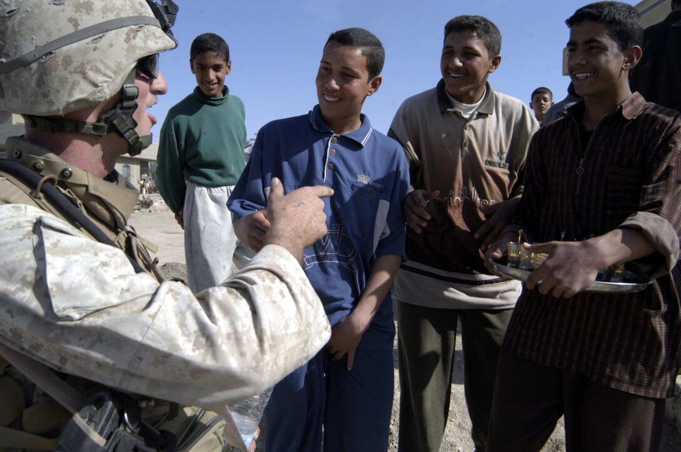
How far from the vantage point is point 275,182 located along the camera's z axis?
5.56ft

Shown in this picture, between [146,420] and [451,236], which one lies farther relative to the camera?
[451,236]

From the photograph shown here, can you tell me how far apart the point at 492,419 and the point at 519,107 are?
1682 millimetres

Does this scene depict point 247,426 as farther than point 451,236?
No

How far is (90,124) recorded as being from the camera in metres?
1.49

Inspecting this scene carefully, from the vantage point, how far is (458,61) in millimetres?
2668

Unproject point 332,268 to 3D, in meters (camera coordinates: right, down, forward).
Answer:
(-0.04, 0.19, 2.19)

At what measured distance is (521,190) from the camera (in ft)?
9.11

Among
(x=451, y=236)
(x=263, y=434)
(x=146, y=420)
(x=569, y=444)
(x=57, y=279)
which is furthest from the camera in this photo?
(x=263, y=434)

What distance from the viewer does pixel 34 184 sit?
131 centimetres

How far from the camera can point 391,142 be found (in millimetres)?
2414

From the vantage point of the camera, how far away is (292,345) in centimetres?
120

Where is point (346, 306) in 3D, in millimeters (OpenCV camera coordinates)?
(26, 348, 2162)

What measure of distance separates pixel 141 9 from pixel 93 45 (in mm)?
229

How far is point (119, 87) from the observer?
151 cm

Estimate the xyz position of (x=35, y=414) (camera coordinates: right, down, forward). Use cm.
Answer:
(-75, 46, 122)

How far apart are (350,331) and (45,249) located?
131cm

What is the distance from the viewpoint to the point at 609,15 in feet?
6.93

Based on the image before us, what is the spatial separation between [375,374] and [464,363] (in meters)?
0.81

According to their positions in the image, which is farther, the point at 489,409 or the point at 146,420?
the point at 489,409

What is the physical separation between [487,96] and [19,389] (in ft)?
8.24

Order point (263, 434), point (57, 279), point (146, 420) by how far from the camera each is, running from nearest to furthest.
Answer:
1. point (57, 279)
2. point (146, 420)
3. point (263, 434)

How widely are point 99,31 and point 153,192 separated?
123ft
